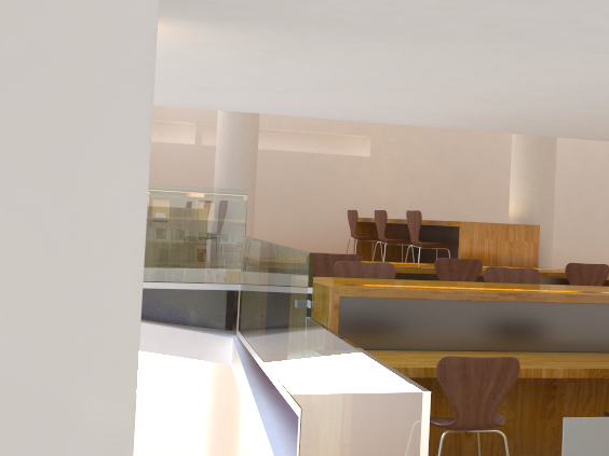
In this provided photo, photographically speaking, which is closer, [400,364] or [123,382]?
[123,382]

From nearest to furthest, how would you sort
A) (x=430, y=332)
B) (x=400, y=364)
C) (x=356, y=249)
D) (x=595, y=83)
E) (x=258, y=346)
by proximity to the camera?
(x=595, y=83) < (x=400, y=364) < (x=430, y=332) < (x=258, y=346) < (x=356, y=249)

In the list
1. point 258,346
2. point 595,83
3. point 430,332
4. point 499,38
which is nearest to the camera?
point 499,38

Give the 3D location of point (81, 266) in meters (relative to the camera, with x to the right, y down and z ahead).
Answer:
(-0.27, 0.05, 1.16)

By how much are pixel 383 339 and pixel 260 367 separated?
166 centimetres

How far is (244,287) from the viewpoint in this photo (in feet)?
24.8

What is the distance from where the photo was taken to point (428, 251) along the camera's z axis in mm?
11060

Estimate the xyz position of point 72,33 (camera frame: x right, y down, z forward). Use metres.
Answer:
(-0.28, -0.23, 1.15)

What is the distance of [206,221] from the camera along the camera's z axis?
7.77 metres

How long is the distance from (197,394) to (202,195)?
4.48 m

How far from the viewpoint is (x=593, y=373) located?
4.57 m

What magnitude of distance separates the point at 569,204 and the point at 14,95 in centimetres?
1096

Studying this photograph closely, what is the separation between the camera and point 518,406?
5011 millimetres

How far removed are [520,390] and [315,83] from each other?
10.9 ft

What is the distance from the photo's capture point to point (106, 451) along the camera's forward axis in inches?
46.2

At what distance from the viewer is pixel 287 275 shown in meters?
5.41

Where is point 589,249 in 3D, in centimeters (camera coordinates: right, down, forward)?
(330, 25, 1104)

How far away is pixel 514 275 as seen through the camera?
601cm

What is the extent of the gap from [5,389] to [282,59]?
0.90m

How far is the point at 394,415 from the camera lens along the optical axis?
10.1 feet

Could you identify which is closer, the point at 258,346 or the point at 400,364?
the point at 400,364

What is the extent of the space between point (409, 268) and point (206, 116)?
4.79 meters
